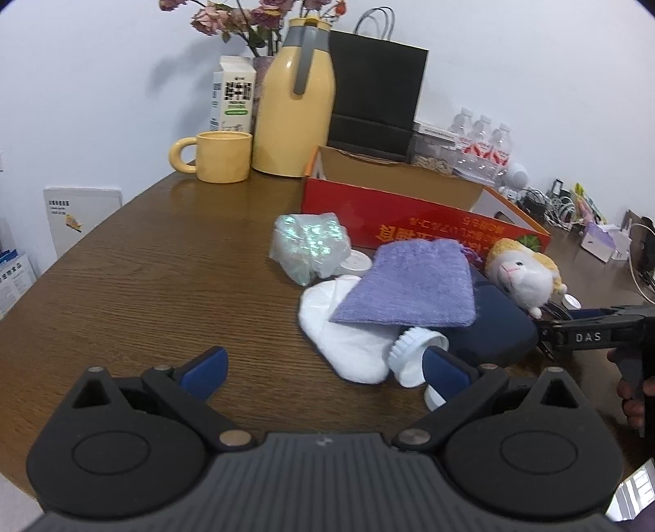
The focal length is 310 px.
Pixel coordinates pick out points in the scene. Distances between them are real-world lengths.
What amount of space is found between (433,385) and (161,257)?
0.861ft

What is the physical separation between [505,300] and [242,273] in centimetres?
22.4

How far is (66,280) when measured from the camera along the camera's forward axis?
0.21m

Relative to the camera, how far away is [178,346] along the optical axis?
184mm

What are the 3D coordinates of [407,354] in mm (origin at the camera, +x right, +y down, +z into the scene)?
(48, 48, 172)

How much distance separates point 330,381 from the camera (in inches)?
7.31

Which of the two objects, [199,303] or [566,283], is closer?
[199,303]

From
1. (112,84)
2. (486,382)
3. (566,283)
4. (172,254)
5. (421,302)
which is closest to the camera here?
(486,382)

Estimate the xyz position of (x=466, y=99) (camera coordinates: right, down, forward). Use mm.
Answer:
(379, -472, 666)

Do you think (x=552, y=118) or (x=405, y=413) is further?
(x=552, y=118)

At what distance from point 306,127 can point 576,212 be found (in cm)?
88.6

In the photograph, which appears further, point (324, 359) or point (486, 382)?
point (324, 359)

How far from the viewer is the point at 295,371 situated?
0.615ft

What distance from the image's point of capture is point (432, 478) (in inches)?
1.81

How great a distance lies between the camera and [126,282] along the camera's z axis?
0.23m

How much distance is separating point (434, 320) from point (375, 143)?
0.56 metres

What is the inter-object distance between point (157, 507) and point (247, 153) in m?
0.51

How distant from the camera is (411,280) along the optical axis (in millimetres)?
243

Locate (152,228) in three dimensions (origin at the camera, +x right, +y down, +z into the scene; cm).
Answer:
(-20.2, -5.3, 31.2)

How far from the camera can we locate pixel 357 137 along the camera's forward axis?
63.6 cm

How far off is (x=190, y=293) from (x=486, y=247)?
1.063 ft

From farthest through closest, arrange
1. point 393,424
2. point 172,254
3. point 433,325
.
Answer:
point 172,254 → point 433,325 → point 393,424

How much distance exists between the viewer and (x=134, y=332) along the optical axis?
18.5cm
